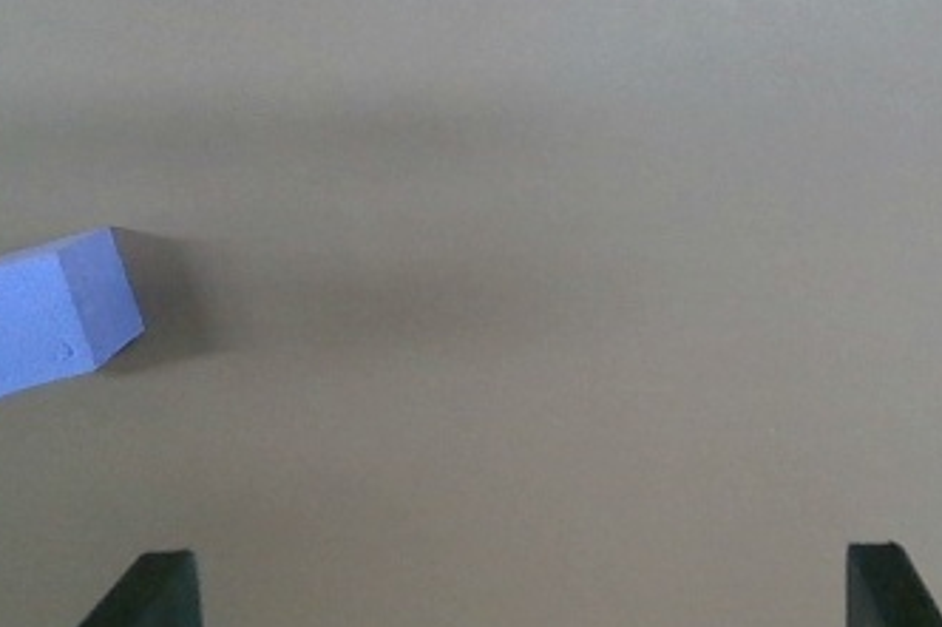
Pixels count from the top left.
Determine if the purple block near (41, 313) is positioned left of the end effector. -> yes
How far forward of the tool tip is the purple block near (41, 313), along the tool axis? [millimetres] No need to be exact. -> 348 mm
